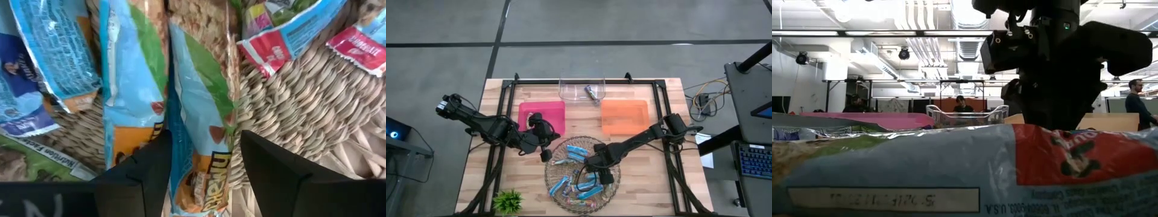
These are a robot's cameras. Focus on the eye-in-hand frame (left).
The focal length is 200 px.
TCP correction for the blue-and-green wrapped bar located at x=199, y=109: left 0.007m; up 0.025m
